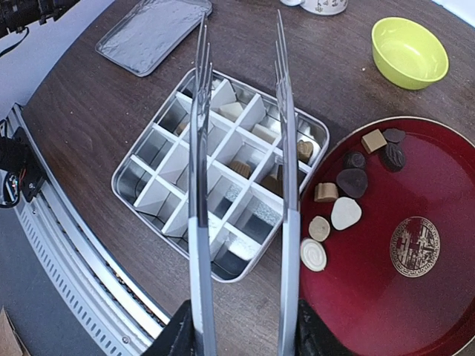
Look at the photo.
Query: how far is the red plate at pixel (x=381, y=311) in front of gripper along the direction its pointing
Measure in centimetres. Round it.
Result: 8
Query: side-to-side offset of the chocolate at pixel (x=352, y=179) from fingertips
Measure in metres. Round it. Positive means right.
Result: +0.12
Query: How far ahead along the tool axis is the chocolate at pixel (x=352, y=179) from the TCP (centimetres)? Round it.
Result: 17
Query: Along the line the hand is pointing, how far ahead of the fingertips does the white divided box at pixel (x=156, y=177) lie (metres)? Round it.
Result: 0.17
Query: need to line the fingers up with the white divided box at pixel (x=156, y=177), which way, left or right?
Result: left
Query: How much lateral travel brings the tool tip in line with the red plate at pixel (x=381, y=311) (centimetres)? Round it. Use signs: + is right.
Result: +16
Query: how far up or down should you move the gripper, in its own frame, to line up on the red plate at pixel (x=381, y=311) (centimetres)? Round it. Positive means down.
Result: +14
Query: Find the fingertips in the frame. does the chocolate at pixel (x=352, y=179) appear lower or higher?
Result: higher
